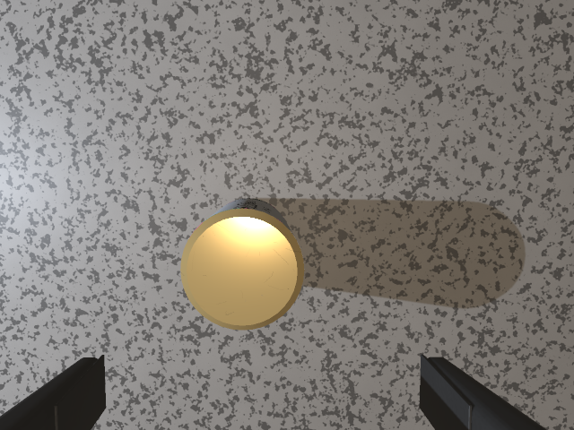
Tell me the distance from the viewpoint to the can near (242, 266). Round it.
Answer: The depth is 21 centimeters.
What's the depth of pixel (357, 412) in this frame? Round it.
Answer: 35 centimeters from the camera.
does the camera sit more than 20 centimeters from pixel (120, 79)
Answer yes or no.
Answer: yes
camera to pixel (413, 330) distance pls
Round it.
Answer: Pixel (413, 330) sits about 35 centimeters away.
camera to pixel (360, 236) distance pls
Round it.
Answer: 34 centimeters, roughly.
